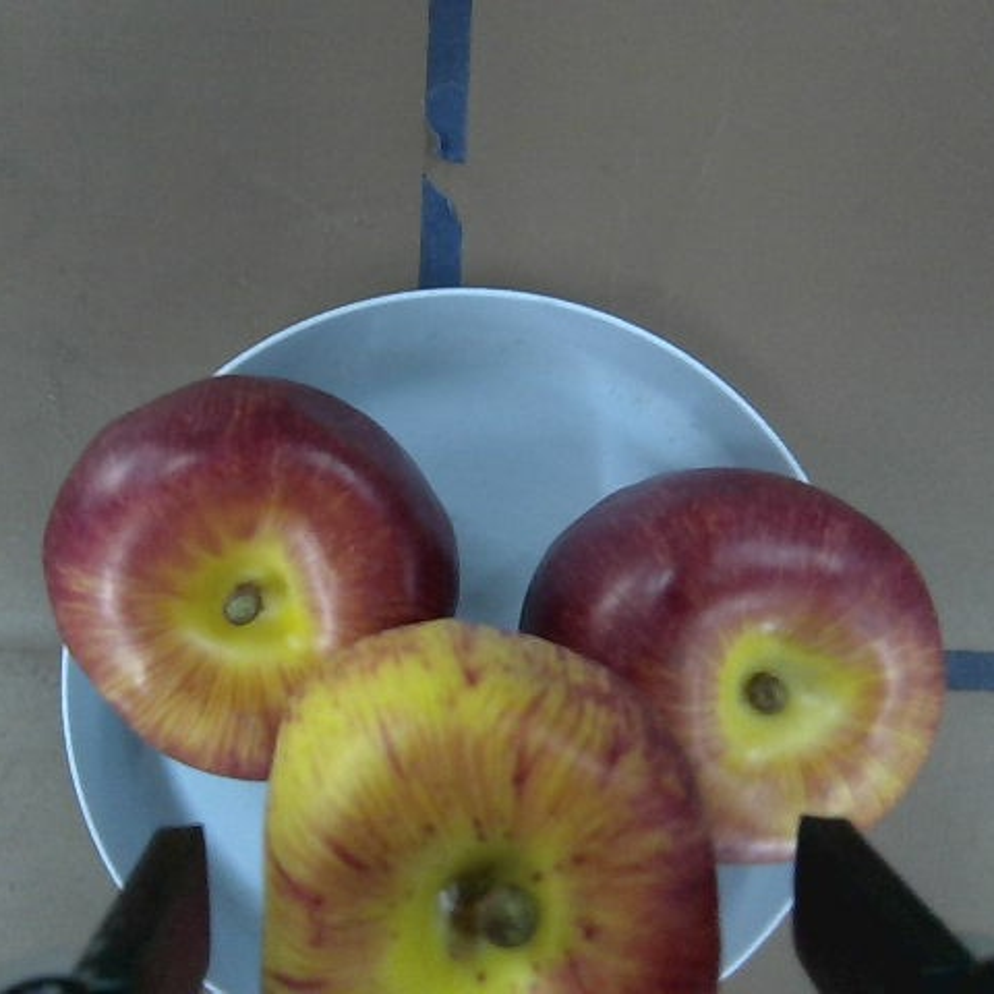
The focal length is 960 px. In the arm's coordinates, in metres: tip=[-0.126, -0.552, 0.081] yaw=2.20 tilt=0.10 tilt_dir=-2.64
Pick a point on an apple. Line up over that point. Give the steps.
Apple: at (243, 527)
Going straight down, the gripper lands at: (496, 846)
Error right in the image ≈ -0.042 m
Error up in the image ≈ 0.054 m
Image right, in the arm's axes = (cos(yaw), sin(yaw)) = (cos(2.20), sin(2.20)) = (-0.589, 0.808)
Image up, in the arm's axes = (-sin(yaw), cos(yaw)) = (-0.808, -0.589)
Move = error right × image right + error up × image up = -0.042 × (-0.589, 0.808) + 0.054 × (-0.808, -0.589) = (-0.019, -0.066) m
Goal = tip + move = (-0.126, -0.552) + (-0.019, -0.066) = (-0.145, -0.618) m
Length of the move = √((-0.019)² + (-0.066)²) = 0.069 m
Lined up before moving (within 0.02 m)? 0.069 ≥ 0.02, so no
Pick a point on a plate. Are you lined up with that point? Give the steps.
Plate: at (533, 404)
Going straight down, the gripper lands at: (496, 846)
Error right in the image ≈ 0.016 m
Error up in the image ≈ 0.080 m
Image right, in the arm's axes = (cos(yaw), sin(yaw)) = (cos(2.20), sin(2.20)) = (-0.589, 0.808)
Image up, in the arm's axes = (-sin(yaw), cos(yaw)) = (-0.808, -0.589)
Move = error right × image right + error up × image up = 0.016 × (-0.589, 0.808) + 0.080 × (-0.808, -0.589) = (-0.074, -0.034) m
Goal = tip + move = (-0.126, -0.552) + (-0.074, -0.034) = (-0.200, -0.586) m
Length of the move = √((-0.074)² + (-0.034)²) = 0.081 m
Lined up (within 0.02 m)? 0.081 ≥ 0.02, so no
